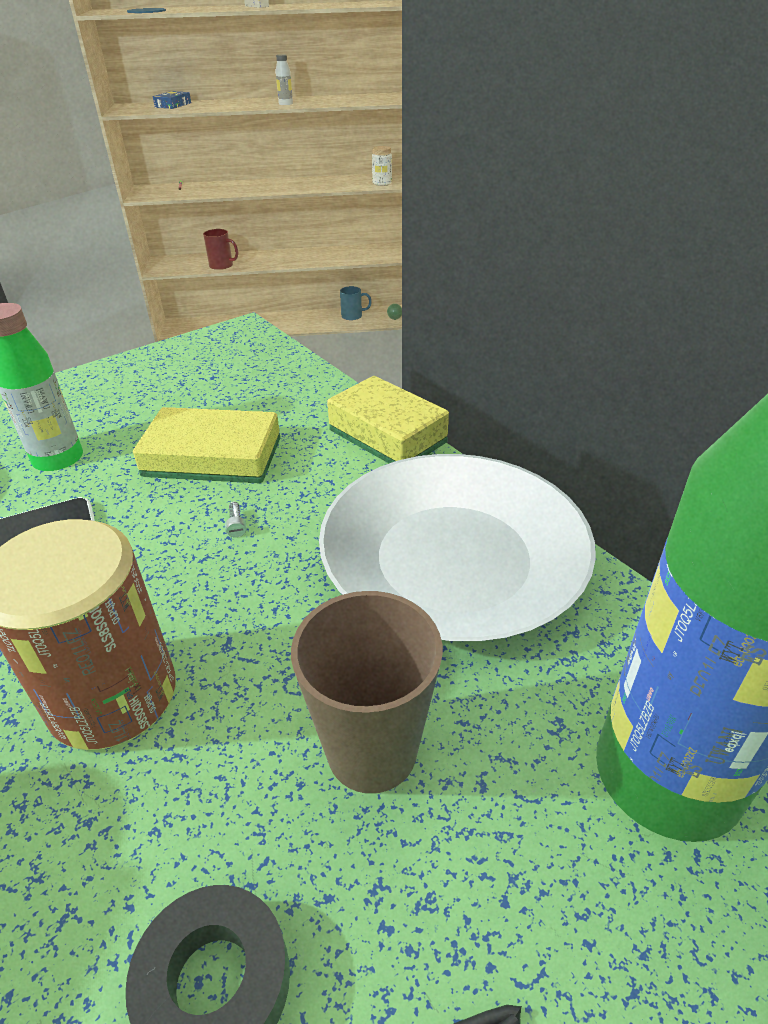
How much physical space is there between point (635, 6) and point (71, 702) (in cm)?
64.6

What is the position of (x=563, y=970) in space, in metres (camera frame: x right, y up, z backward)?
(0.077, -0.197, -0.295)

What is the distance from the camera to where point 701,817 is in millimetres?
319

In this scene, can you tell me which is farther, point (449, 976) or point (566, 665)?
point (566, 665)

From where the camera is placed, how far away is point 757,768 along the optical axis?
11.50 inches

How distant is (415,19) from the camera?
732 mm

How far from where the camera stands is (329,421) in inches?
23.91

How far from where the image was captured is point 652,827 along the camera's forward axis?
0.34 m

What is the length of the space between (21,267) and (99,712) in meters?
3.19

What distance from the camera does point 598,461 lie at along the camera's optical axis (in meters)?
0.78

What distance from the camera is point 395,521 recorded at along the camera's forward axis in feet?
1.68

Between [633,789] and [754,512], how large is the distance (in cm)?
17.3

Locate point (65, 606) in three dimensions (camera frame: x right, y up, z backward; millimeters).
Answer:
(-145, -43, -312)

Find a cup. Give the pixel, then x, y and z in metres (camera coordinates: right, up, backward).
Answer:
[368, 670], at (-0.008, -0.086, -0.370)

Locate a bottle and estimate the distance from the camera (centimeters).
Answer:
(34, 395), 53.2 centimeters

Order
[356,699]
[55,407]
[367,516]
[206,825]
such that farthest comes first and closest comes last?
[55,407]
[367,516]
[356,699]
[206,825]

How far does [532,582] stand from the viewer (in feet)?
1.51

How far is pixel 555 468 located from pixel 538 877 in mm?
581

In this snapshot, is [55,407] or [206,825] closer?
[206,825]
